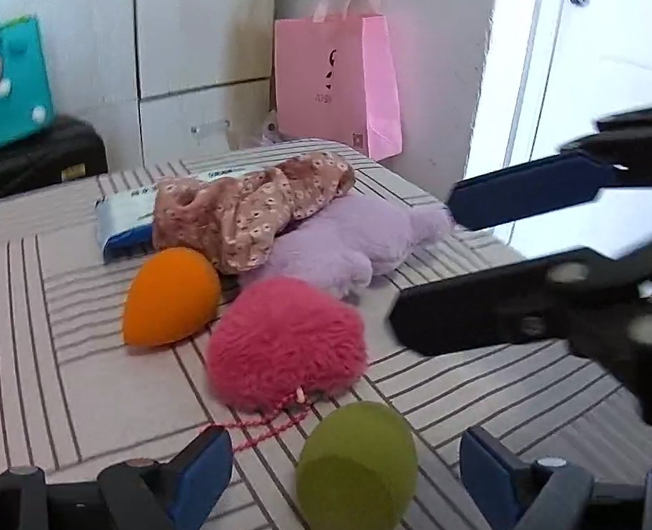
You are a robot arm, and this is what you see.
Please tell me whether the blue-and-white pack located at <123, 223> or the pink paper bag located at <338, 80> is farther from the camera.
pink paper bag
What depth does the camera see point <636, 91> at? Give it in inches. Digits only.
36.9
Which one's nearer, the pink fluffy heart located at <283, 343> or the floral cloth located at <252, 207>?
pink fluffy heart
how far away is the pink fluffy heart located at <283, 343> from the floral cloth located at <252, 207>
Give it in inches. Digits only.
3.2
Under 3.8 inches from the camera, the orange egg sponge located at <169, 296>?
no
So how far away from us is the lilac plush located at <353, 244> in this picture? Give it in inches. Digits only.
10.4
Estimate how far from the lens the green egg-shaped sponge located at <355, 480> is. Give it in inches. Digits only.
5.9
